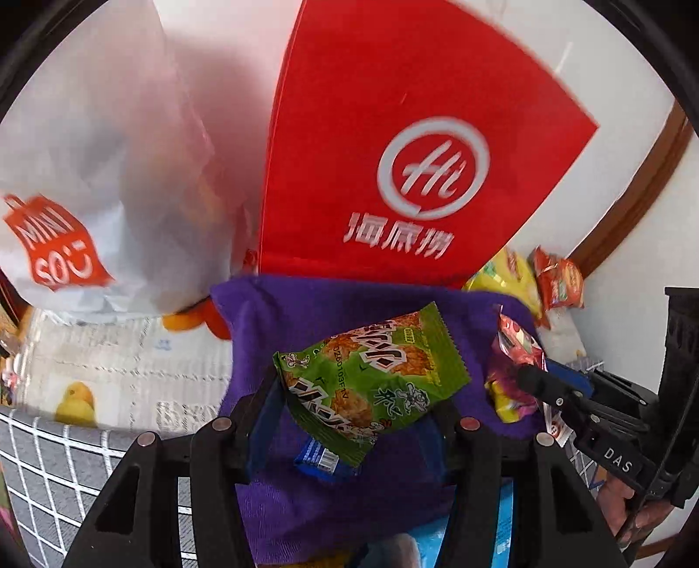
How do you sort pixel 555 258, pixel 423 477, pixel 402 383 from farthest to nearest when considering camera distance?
pixel 555 258
pixel 423 477
pixel 402 383

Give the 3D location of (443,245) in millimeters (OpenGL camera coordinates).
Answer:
(87, 51, -225)

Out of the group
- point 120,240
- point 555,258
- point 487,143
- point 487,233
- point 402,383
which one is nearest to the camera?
point 402,383

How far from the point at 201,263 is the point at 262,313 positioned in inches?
2.47

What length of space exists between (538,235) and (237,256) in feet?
1.679

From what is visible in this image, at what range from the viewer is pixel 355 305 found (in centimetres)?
24.8

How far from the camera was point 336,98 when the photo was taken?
0.114 metres

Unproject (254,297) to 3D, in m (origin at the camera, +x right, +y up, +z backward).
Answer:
(-0.071, 0.004, -0.203)

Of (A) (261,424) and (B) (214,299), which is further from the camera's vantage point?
(B) (214,299)

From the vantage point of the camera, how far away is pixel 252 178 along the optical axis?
0.801ft

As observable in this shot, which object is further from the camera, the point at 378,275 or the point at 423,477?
the point at 378,275

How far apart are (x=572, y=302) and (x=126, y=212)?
0.676 m

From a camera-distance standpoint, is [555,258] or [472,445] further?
[555,258]

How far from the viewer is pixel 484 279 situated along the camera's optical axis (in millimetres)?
306

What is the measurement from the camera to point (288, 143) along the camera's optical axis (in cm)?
13.5

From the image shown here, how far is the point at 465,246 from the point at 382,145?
130 mm

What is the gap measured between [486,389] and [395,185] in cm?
22.8

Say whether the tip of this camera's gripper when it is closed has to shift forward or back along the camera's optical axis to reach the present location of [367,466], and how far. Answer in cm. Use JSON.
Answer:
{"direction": "forward", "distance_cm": 4.9}

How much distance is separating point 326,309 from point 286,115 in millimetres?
161

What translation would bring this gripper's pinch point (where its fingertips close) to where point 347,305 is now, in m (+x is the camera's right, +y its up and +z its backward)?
(0.003, 0.033, -0.114)

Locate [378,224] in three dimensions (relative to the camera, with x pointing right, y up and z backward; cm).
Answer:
(2.6, 6.1, -20.3)

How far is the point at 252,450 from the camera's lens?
68 millimetres

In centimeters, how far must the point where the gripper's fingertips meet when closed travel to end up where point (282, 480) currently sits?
8.5

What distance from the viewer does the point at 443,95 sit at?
0.114 metres

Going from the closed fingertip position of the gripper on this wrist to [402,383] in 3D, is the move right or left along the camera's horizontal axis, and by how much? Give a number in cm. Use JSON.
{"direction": "right", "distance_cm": 1.9}

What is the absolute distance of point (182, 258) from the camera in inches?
6.40

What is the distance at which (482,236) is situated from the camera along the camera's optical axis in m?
0.219
